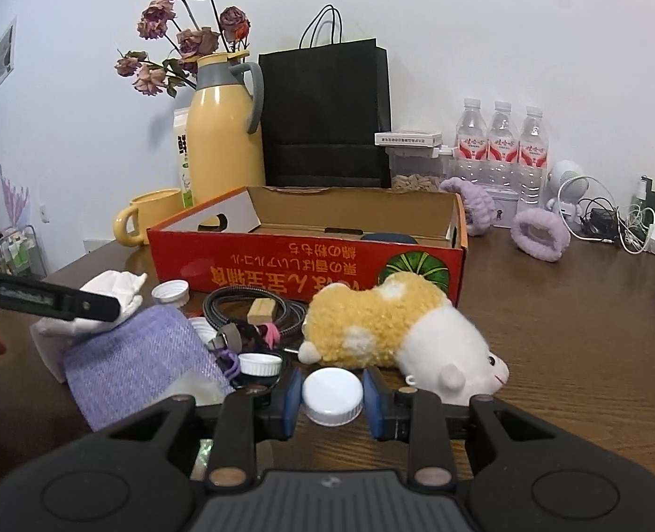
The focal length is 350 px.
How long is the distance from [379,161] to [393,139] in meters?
0.07

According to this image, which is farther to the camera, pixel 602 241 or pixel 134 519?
pixel 602 241

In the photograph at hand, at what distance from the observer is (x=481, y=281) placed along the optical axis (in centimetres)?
35.5

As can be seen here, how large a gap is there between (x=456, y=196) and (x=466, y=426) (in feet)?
1.27

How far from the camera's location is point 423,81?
609 millimetres

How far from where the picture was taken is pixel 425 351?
19.0 cm

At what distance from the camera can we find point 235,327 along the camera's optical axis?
0.22 m

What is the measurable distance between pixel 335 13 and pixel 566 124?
52.0cm

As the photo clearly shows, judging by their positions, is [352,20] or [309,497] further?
[352,20]

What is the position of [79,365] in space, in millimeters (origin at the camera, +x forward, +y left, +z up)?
(182, 165, -62)

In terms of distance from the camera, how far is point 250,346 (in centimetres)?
23.0

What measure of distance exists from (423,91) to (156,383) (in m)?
0.67

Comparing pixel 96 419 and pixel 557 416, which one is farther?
pixel 557 416

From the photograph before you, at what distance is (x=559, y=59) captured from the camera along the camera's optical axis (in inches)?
19.01

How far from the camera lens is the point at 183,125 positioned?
633 mm

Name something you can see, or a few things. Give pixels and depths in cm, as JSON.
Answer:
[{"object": "yellow-and-white plush toy", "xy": [397, 334], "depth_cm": 21.1}]

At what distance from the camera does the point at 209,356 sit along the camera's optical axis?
20.7cm

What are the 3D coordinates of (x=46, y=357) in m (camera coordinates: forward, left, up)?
(0.208, 0.229, -0.068)
